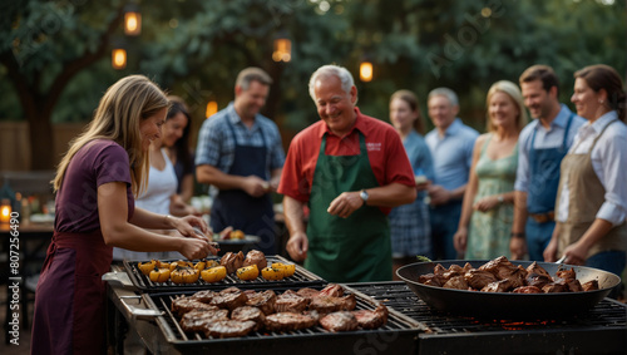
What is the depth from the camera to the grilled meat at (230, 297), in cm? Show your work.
Opposite edges: (209, 304), (243, 291)
Real span across the line of sight ~ 12.4 cm
Apparent span = sqrt((243 - 209)**2 + (304 - 291)**2) = 36 px
Focal length ~ 650 px
Depth = focal length * real span / apparent span = 650 * 12.4 / 36 = 223.9 cm
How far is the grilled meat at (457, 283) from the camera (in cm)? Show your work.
Opposite edges: (442, 286), (468, 287)
Real span across the line of sight ~ 9.2 cm
Apparent span = sqrt((468 - 442)**2 + (287 - 286)**2) = 26 px
Depth = focal length * real span / apparent span = 650 * 9.2 / 26 = 230.0 cm
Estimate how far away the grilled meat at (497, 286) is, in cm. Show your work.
Opposite edges: (480, 291), (511, 284)
Real span across the line of sight ~ 10.7 cm
Apparent span = sqrt((511 - 480)**2 + (291 - 284)**2) = 32 px
Depth = focal length * real span / apparent span = 650 * 10.7 / 32 = 217.3 cm
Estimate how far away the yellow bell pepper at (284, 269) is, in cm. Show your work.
Opposite edges: (271, 267), (295, 269)
Real span across the line of sight ~ 10.4 cm
Apparent span = sqrt((295 - 271)**2 + (269 - 267)**2) = 24 px
Depth = focal length * real span / apparent span = 650 * 10.4 / 24 = 281.7 cm
